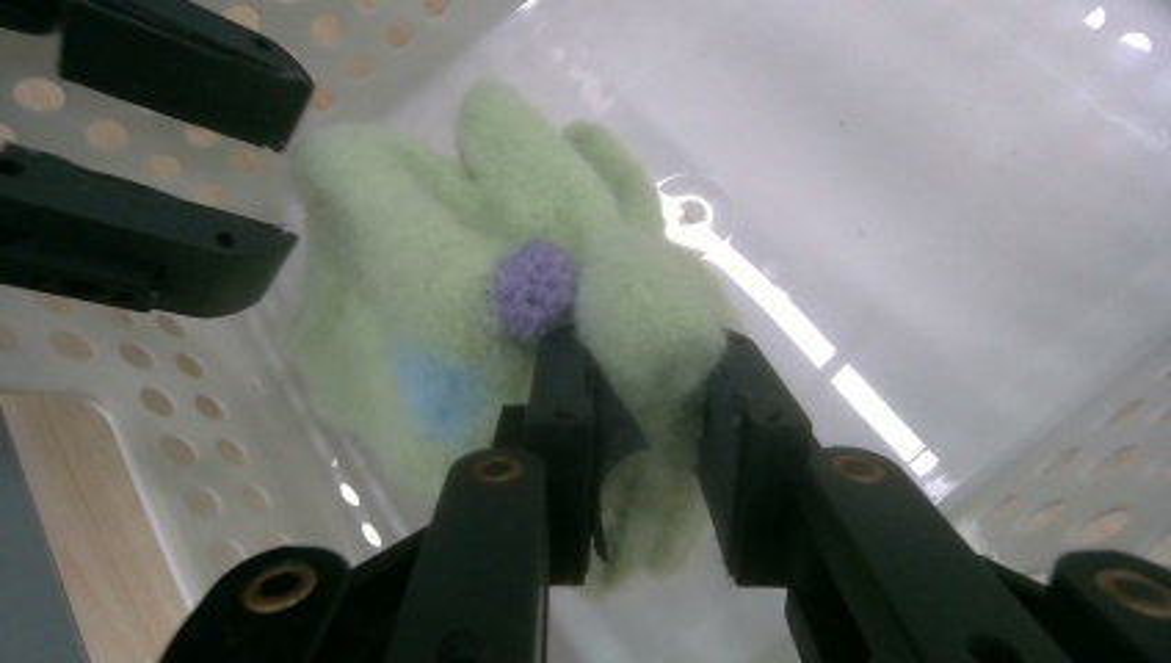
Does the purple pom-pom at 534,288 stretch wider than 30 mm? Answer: no
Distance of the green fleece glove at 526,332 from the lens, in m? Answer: about 0.090 m
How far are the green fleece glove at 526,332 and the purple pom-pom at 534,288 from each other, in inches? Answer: about 0.3 in
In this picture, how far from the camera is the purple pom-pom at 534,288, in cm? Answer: about 8.9 cm
